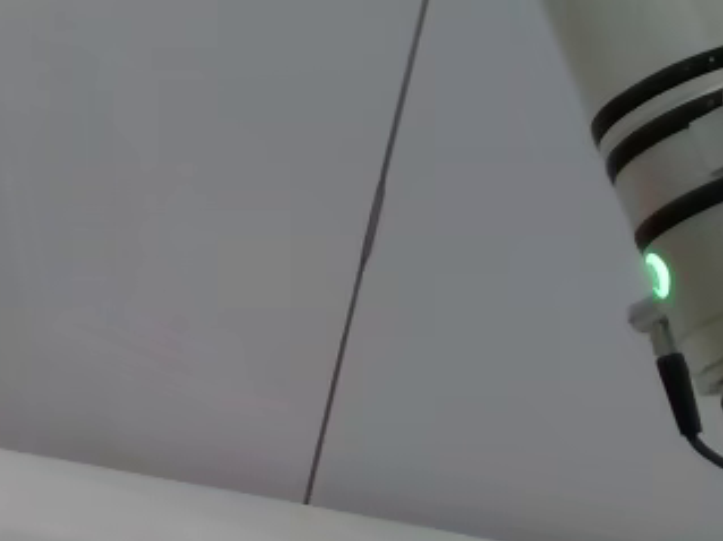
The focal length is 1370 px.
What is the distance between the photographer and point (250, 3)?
826 mm

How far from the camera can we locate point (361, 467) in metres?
0.887

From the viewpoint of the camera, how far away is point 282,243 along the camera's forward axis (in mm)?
855

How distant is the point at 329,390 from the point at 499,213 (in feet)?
0.508

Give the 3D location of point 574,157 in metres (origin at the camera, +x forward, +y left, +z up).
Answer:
(0.878, -0.132, 0.071)

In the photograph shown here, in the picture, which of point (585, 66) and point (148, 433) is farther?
point (148, 433)

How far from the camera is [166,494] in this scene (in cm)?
80.8

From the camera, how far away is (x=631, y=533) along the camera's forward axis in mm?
924

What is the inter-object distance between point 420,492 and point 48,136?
32.9cm

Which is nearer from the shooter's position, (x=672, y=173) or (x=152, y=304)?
(x=672, y=173)

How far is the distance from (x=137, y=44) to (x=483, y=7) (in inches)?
8.38

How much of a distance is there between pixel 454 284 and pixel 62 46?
0.937 ft

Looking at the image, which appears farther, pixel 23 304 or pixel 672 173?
pixel 23 304

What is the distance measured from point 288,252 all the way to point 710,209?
434 millimetres

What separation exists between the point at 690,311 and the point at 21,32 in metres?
0.493

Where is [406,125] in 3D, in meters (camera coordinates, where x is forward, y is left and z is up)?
(0.855, -0.028, 0.090)

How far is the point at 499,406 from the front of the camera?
89.6cm

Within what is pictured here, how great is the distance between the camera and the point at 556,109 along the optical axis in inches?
34.28

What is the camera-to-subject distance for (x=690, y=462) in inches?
36.41

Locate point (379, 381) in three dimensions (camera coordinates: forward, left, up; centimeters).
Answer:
(88.0, -1.2, -7.1)

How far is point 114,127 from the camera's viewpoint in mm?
826
